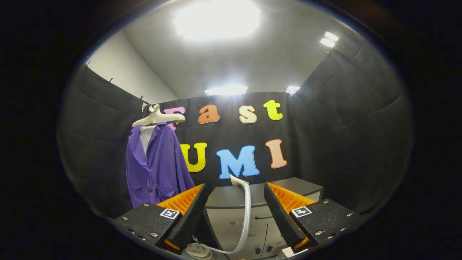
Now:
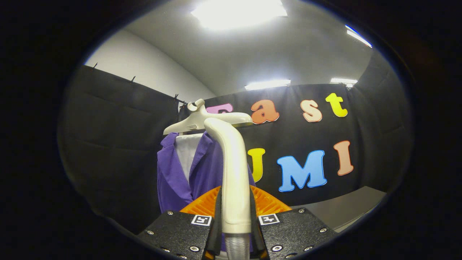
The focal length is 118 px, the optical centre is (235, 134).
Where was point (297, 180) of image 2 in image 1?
[233, 169]
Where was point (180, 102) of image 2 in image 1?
[144, 103]
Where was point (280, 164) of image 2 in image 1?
[218, 155]
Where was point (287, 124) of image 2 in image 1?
[226, 124]
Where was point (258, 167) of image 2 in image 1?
[201, 158]
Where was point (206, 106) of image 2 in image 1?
[163, 108]
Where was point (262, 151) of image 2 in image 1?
[205, 145]
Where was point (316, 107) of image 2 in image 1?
[253, 111]
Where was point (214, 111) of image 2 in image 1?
[170, 112]
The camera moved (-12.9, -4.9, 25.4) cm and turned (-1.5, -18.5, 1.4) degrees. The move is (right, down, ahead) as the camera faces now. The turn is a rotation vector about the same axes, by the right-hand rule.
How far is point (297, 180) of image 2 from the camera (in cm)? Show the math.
Match in image 1: (233, 169)
Lens distortion: too large to triangulate
Estimated depth ≈ 66.9 cm
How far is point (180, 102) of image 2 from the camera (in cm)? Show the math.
Match in image 1: (144, 103)
Lens distortion: too large to triangulate
Estimated depth ≈ 136.5 cm
